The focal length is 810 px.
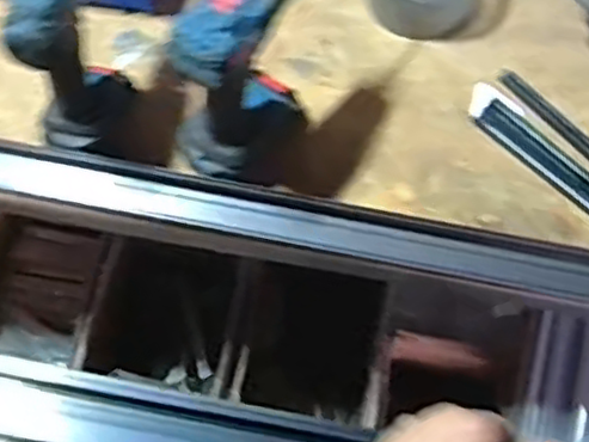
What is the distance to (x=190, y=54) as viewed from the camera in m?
0.57

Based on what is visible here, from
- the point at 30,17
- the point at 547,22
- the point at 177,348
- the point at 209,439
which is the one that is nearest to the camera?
the point at 30,17

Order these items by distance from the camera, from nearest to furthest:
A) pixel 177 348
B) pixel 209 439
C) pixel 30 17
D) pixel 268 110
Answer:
1. pixel 30 17
2. pixel 209 439
3. pixel 268 110
4. pixel 177 348

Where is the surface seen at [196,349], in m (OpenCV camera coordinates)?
(-0.161, 0.210, 1.340)

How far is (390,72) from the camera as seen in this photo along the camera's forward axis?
822 mm

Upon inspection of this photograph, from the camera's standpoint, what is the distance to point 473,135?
2.619ft

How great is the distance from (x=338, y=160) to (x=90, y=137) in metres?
0.23

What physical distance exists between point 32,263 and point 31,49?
0.86 metres

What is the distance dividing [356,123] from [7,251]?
80.6 cm

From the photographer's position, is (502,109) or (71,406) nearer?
(71,406)

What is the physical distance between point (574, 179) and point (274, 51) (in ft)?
1.05

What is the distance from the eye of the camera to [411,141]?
800 mm

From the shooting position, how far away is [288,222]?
76.8 centimetres

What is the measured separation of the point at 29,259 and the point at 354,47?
0.80 meters

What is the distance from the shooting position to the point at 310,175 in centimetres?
76.7

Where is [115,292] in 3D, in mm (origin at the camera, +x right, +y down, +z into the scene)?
(-285, 113, 1292)

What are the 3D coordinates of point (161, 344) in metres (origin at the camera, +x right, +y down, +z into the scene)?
(-0.214, 0.199, 1.317)

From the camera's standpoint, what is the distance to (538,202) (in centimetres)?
77.8

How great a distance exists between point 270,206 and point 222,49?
0.734ft

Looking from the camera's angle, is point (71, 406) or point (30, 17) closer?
point (30, 17)

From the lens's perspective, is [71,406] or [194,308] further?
[194,308]

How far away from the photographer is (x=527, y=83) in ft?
2.69

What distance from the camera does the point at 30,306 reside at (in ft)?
4.37
